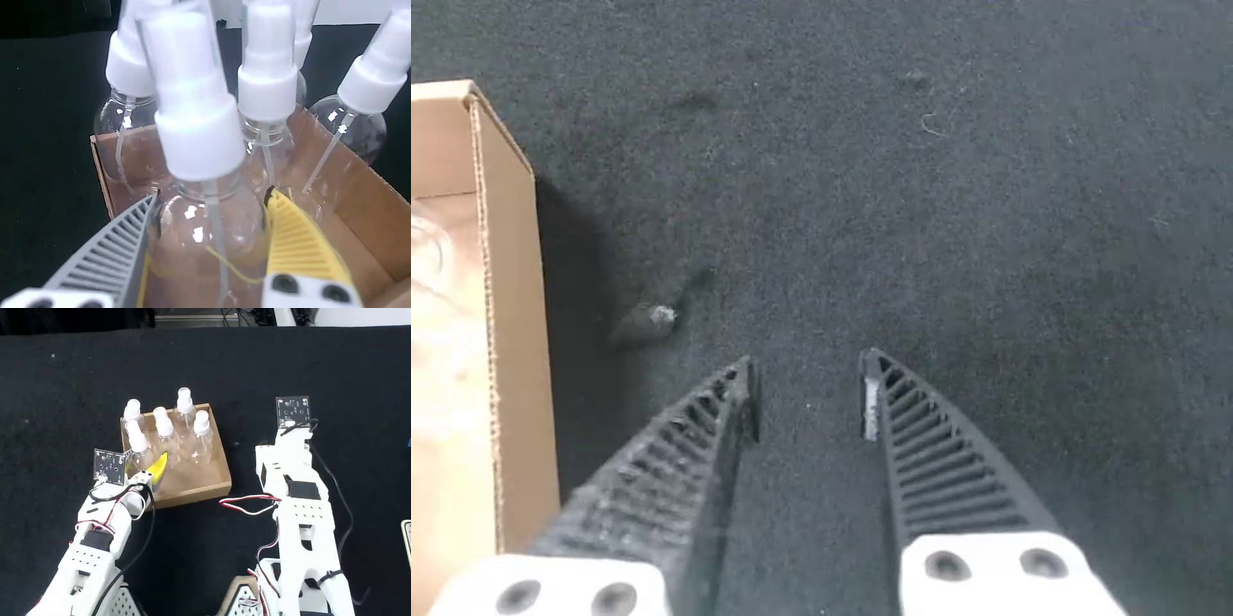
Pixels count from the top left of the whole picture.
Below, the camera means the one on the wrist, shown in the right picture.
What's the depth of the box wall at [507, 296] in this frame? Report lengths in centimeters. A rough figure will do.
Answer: Around 16 cm.
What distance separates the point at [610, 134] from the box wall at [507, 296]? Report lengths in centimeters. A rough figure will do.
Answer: They're about 9 cm apart.
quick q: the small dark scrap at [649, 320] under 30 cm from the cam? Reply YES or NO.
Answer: YES
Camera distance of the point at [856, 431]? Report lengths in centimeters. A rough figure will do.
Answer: Looks like 19 cm.
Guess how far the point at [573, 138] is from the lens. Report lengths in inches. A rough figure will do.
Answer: I'd estimate 8 in.
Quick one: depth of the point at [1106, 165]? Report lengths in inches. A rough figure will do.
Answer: Approximately 9 in.
